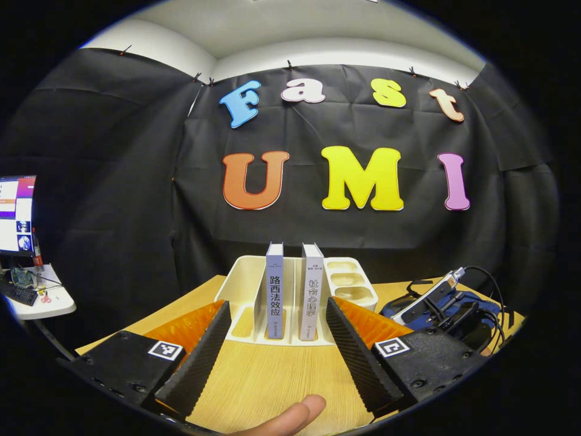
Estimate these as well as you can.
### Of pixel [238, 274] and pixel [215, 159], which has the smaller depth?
Pixel [238, 274].

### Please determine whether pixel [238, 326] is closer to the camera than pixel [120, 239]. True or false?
True.

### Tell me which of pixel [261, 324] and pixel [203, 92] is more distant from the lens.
Pixel [203, 92].

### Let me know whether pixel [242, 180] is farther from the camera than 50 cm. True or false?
True.

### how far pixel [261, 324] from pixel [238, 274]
17.2 cm.

